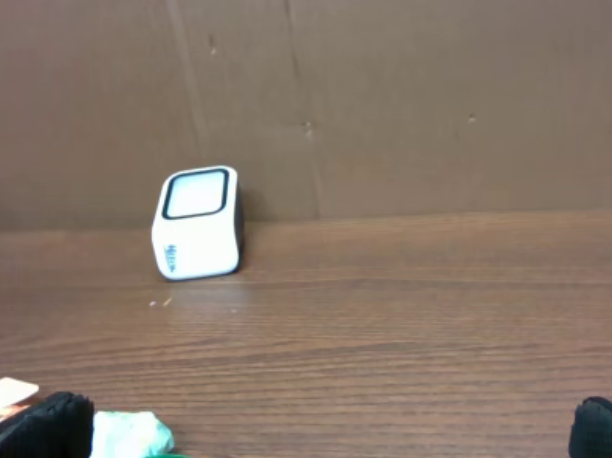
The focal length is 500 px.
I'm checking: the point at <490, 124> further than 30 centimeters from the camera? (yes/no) yes
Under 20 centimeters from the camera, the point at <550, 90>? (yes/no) no
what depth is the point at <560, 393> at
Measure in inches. 12.8 inches
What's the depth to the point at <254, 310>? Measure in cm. 47.9 centimeters
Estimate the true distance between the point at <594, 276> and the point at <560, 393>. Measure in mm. 164 millimeters
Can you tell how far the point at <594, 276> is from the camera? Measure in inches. 17.4 inches
